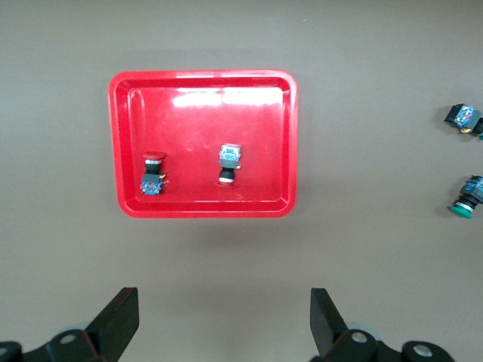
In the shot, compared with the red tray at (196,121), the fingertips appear lower.
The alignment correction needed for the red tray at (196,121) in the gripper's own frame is 7.8 cm left and 14.5 cm up.
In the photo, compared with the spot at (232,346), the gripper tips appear higher.
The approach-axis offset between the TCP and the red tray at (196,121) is 39.4 cm.
